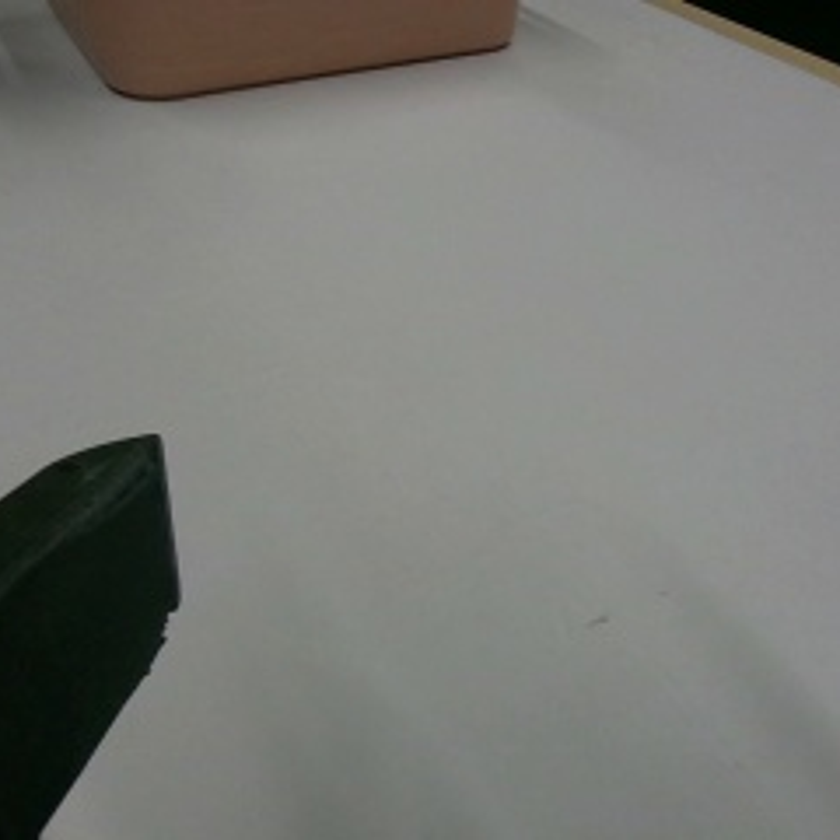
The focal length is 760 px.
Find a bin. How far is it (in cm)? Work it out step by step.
Position in the image: (292, 36)
Edges: (82, 50), (495, 50)
Span in the image = 495 - 82 = 413 px
True span ~ 23.1 cm
Depth = focal length * true span / span in the image = 760 * 23.1 / 413 = 42.5 cm
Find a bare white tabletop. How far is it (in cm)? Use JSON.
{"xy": [554, 351], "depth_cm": 25.8}
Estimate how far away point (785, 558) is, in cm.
20.0
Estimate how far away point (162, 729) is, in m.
0.157
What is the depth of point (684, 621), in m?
0.184
